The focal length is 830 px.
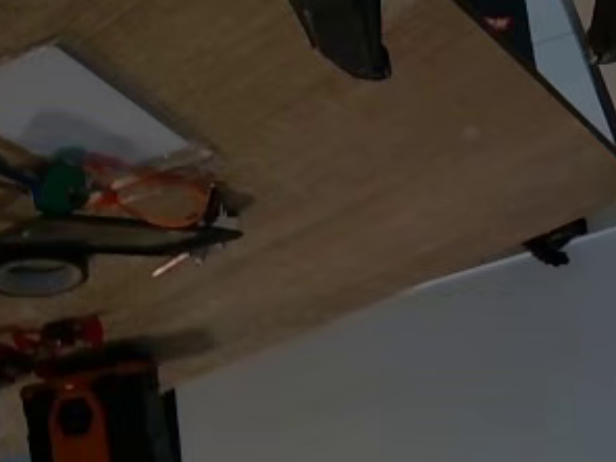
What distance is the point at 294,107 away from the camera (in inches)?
13.89

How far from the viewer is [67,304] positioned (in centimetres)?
51.0

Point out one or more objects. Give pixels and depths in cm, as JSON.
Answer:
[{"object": "keys", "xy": [100, 196], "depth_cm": 37.5}]

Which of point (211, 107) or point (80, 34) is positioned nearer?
point (80, 34)

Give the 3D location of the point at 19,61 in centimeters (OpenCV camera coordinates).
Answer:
(-9.7, -5.8, 29.6)

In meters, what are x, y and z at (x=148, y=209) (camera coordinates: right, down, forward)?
(-0.071, -0.010, 0.397)

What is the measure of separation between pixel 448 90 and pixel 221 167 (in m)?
0.109

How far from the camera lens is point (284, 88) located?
0.339 meters

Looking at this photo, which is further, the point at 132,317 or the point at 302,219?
the point at 132,317

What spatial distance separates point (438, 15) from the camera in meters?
0.311

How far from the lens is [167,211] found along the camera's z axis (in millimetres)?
405

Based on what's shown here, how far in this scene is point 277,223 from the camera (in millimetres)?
458

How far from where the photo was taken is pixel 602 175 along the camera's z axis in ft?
1.541

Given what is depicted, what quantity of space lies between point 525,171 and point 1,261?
268 mm

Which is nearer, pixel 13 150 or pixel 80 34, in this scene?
pixel 80 34

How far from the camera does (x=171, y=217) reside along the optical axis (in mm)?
411

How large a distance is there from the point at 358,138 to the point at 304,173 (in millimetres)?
36

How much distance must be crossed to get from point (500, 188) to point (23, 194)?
0.800 ft
